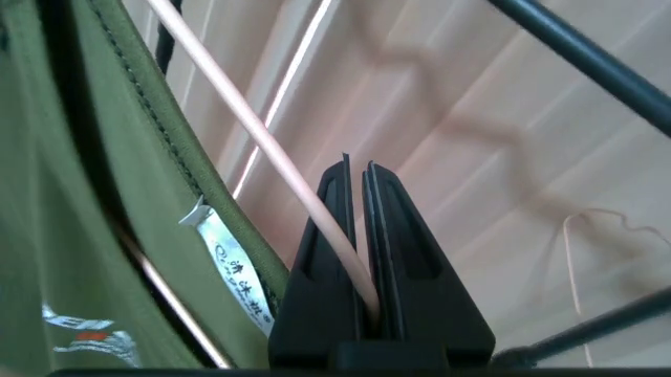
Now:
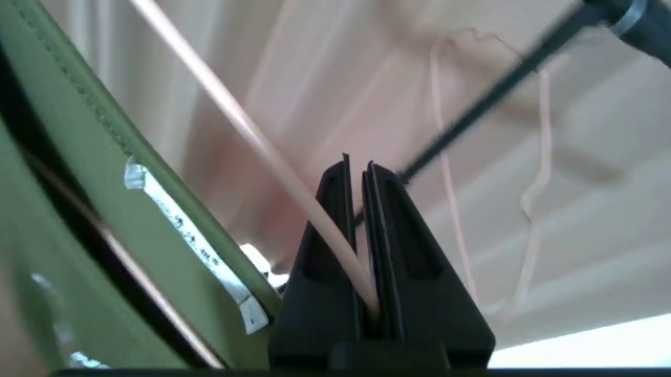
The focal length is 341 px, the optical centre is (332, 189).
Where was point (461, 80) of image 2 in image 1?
[593, 255]
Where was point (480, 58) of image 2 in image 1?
[618, 239]
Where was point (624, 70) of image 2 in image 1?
out of view
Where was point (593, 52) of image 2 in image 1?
out of view
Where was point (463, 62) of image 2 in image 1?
[598, 239]
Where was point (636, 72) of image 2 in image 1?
out of view
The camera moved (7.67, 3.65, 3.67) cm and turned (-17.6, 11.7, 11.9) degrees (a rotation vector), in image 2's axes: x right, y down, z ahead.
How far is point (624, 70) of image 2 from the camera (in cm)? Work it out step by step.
Match in image 1: out of view, so can't triangulate
Estimated depth ≈ 51.0 cm
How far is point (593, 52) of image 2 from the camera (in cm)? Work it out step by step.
Match in image 1: out of view, so can't triangulate
Estimated depth ≈ 49.6 cm
